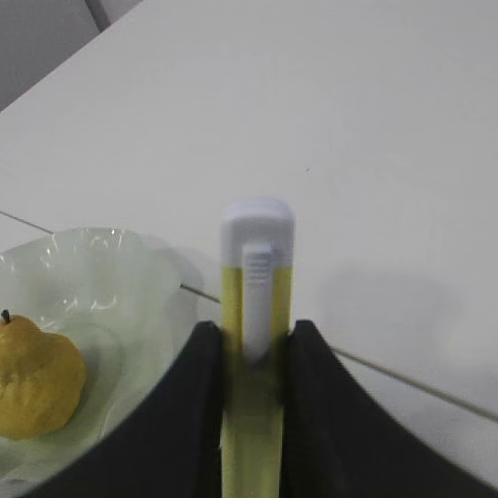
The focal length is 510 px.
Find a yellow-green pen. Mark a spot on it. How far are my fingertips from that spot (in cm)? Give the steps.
Where the fingertips would meet: pixel (251, 335), depth ≈ 12.1 cm
Yellow-green pen: pixel (257, 225), depth ≈ 10.2 cm
Forward = object depth − fingertip depth = 10.2 − 12.1 = -1.9 cm
Right of the fingertips ≈ 0.2 cm
Down from the fingertips ≈ -2.6 cm
Distance = √(forward² + right² + down²) = √((-1.9)² + 0.2² + (-2.6)²) = 3.2 cm
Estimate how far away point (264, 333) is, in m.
0.107
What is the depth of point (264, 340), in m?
0.108
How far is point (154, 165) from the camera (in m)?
0.581
